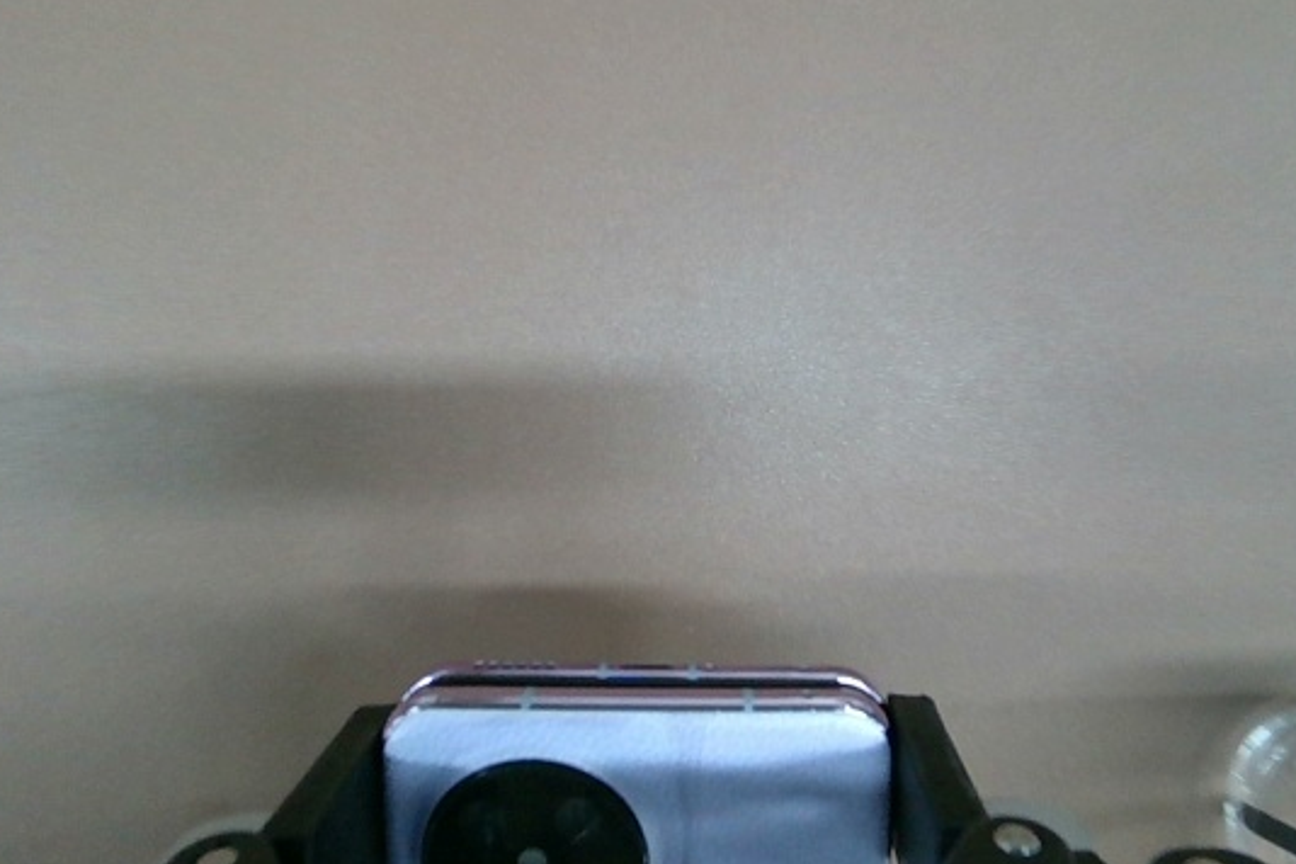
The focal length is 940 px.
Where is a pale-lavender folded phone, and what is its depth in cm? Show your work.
Position in the image: (629, 823)
Edges: (389, 814), (889, 814)
Size in pixels = 889 - 389 = 500 px
Actual size ~ 7.0 cm
Depth = focal length * actual size / size in pixels = 940 * 7.0 / 500 = 13.2 cm
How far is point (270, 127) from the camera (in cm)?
23.1
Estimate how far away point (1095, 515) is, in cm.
24.6
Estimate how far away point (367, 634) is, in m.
0.228
